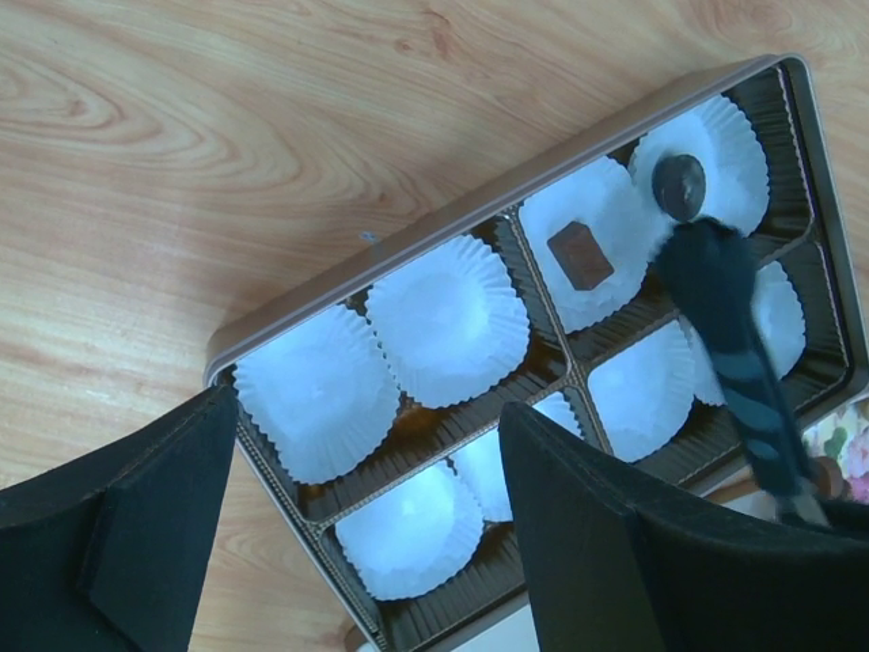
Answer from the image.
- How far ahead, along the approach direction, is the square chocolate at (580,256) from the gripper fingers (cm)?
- It's 15.7 centimetres.
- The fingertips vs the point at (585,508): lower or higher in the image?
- The fingertips are higher in the image.
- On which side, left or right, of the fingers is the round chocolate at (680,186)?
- Looks like right.
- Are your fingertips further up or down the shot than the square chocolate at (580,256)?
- In the shot, the fingertips appear further down.
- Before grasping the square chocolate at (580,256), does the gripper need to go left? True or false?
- false
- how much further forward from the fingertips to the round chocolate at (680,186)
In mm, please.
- Close to 184 millimetres.
